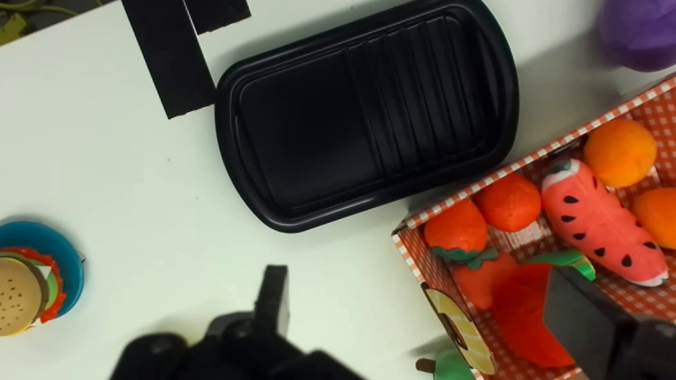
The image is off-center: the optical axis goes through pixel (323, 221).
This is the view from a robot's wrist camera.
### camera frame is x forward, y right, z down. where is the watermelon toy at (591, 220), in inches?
[16.0, 9.0, 0.0]

